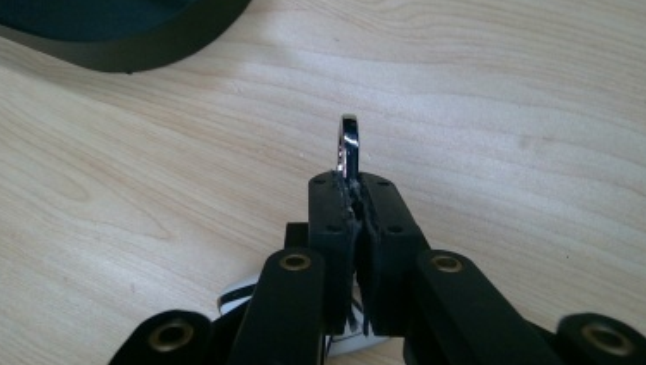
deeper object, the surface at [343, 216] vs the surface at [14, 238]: The surface at [14, 238]
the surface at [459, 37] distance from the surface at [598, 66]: 6.7cm
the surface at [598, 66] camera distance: 18.2cm
